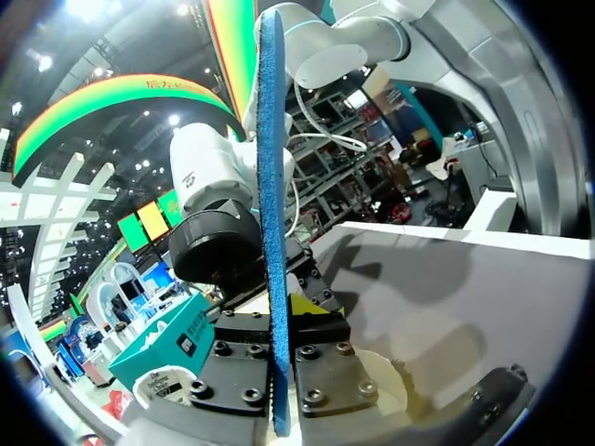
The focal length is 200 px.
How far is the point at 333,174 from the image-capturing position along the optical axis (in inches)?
89.05

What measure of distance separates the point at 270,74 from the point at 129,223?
818.8cm

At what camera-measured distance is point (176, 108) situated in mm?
3961

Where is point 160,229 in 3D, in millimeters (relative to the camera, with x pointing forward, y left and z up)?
(6128, 4733, -294)

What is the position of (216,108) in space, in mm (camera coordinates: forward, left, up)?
(4745, 2115, 3263)

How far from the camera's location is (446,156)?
1.48m

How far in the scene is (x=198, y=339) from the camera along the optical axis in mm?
436

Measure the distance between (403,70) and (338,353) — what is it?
55.5 cm

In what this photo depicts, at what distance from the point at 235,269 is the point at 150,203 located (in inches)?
312.39

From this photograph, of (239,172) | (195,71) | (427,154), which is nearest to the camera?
(239,172)

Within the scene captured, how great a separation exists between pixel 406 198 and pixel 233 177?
111.23 inches

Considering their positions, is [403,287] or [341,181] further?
[341,181]

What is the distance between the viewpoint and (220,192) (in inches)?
8.35

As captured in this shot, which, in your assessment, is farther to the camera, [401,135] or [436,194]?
[401,135]

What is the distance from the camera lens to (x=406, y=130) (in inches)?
152.53

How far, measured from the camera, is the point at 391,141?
14.252 ft

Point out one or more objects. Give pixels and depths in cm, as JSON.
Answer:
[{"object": "blue-edged insole", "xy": [271, 185], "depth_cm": 6.5}]

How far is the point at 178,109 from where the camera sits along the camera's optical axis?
13.253ft
